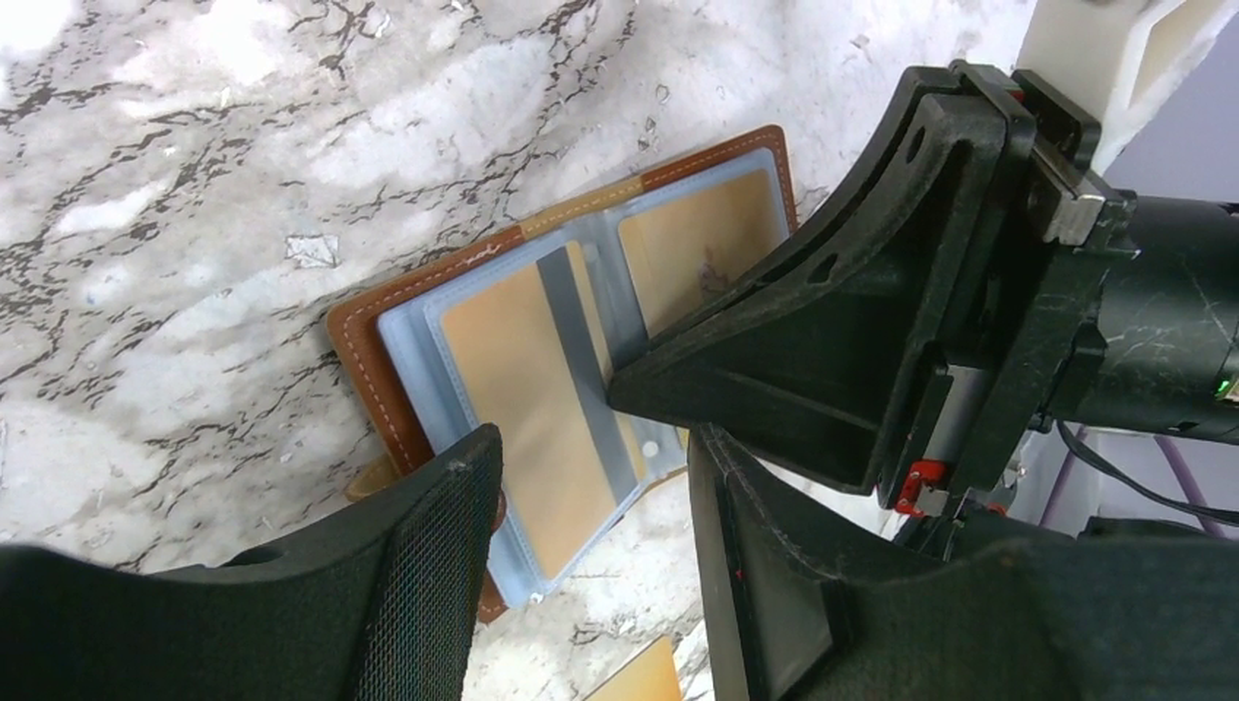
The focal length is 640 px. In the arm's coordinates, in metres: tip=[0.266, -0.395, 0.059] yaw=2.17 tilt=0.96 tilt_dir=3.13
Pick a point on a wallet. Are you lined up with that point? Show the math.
Wallet: at (488, 339)
Going straight down, the gripper lands at: (518, 412)
Gap right in the image ≈ -0.010 m
Gap up in the image ≈ 0.021 m
Image right, in the arm's axes = (cos(yaw), sin(yaw)) = (cos(2.17), sin(2.17)) = (-0.564, 0.826)
Image up, in the arm's axes = (-sin(yaw), cos(yaw)) = (-0.826, -0.564)
Move = gap right × image right + gap up × image up = -0.010 × (-0.564, 0.826) + 0.021 × (-0.826, -0.564) = (-0.012, -0.020) m
New position = tip + move = (0.266, -0.395) + (-0.012, -0.020) = (0.254, -0.415) m
Distance to move = √((-0.012)² + (-0.020)²) = 0.023 m
Lined up (within 0.02 m)? 0.023 ≥ 0.02, so no
